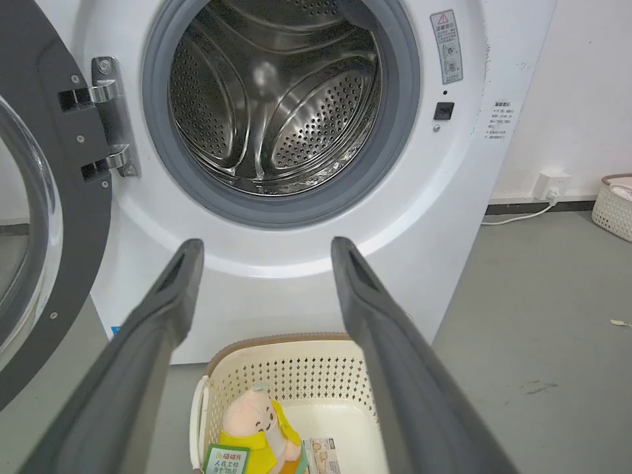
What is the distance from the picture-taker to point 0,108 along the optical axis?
0.654ft

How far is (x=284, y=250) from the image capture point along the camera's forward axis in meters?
0.49

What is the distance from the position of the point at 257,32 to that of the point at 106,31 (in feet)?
1.21

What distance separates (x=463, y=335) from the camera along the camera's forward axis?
29.14 inches

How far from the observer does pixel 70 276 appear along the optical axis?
31.2 centimetres

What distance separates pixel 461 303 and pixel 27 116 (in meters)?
0.87

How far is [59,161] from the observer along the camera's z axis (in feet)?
0.89

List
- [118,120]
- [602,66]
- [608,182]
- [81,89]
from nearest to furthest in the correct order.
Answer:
[81,89] → [118,120] → [602,66] → [608,182]

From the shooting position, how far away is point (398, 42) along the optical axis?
36.4cm

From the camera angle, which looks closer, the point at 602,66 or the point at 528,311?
the point at 528,311

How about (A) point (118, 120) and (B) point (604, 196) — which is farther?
(B) point (604, 196)

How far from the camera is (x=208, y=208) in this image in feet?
1.42

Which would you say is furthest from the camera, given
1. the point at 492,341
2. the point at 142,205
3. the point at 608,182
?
the point at 608,182

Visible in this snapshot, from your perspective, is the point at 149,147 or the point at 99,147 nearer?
the point at 99,147

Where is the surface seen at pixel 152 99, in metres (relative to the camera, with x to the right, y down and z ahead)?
(-0.190, -0.160, 0.345)

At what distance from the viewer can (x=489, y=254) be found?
1.01m

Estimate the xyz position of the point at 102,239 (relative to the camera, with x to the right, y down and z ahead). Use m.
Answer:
(-0.251, 0.003, 0.345)

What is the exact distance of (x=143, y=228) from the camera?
410mm

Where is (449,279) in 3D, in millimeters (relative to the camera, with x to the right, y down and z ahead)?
(218, 71, 565)

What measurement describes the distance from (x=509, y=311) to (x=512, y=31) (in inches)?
25.45

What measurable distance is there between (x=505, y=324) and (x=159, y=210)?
771 mm

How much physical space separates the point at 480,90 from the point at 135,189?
1.485 feet

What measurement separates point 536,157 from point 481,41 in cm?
90.3
